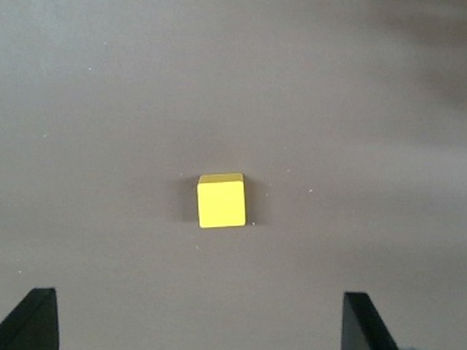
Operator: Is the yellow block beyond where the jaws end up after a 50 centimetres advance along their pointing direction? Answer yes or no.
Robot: No.
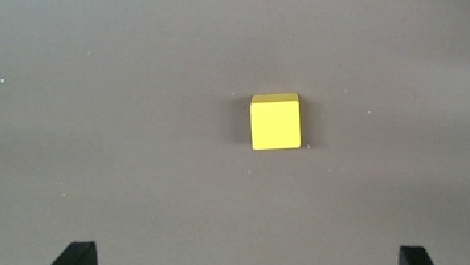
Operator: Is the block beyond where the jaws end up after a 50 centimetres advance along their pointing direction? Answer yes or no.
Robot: No.
